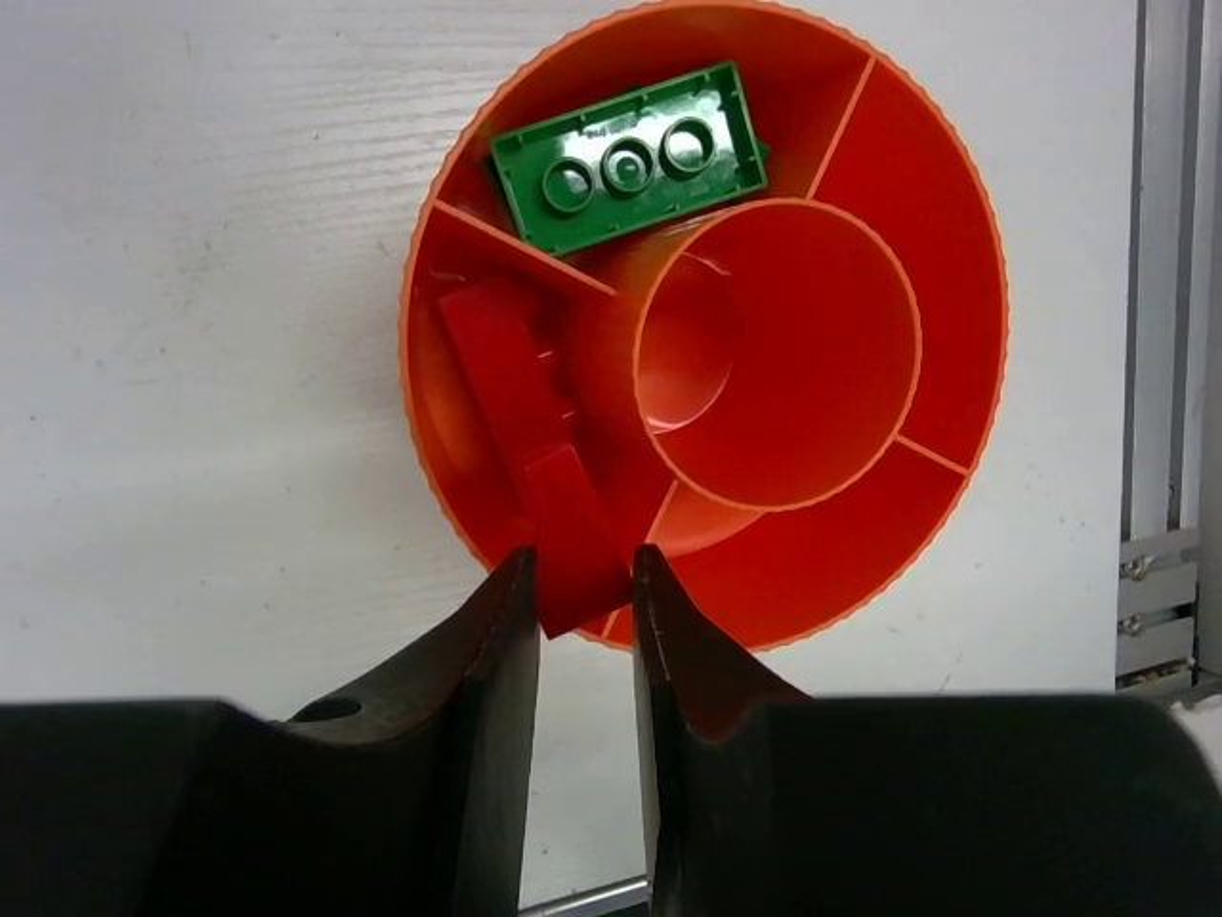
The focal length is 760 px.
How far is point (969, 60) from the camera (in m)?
0.27
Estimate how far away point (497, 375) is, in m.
0.16
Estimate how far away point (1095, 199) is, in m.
0.30
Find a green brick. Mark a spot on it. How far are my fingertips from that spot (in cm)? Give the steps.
Where the fingertips would meet: pixel (588, 562), depth ≈ 14.9 cm
Green brick: pixel (634, 161), depth ≈ 18.6 cm
Ahead = object depth − fingertip depth = 18.6 − 14.9 = 3.7 cm
Right of the fingertips ≈ 1.0 cm
Down from the fingertips ≈ -9.4 cm
Straight-line distance = √(ahead² + right² + down²) = √(3.7² + 1.0² + (-9.4)²) = 10.2 cm
